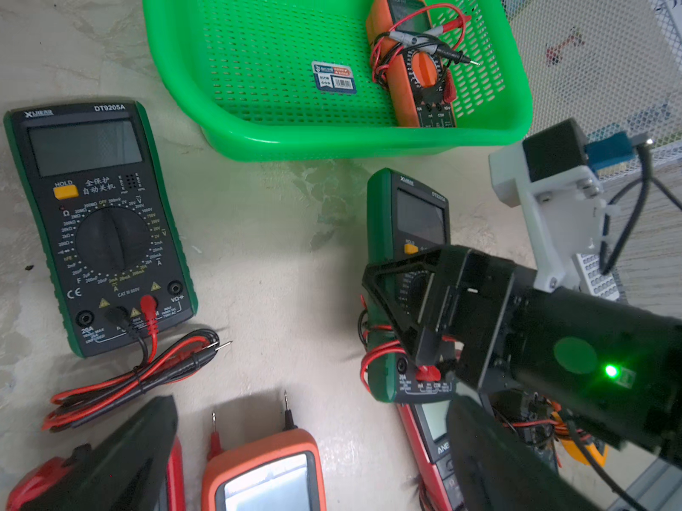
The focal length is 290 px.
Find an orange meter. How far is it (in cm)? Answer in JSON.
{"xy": [268, 474], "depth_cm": 18.7}
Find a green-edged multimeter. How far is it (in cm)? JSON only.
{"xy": [83, 147], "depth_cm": 20.4}
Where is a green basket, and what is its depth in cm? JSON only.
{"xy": [234, 52], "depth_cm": 28.8}
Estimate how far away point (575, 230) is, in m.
0.158
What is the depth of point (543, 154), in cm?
16.6
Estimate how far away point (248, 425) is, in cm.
22.9
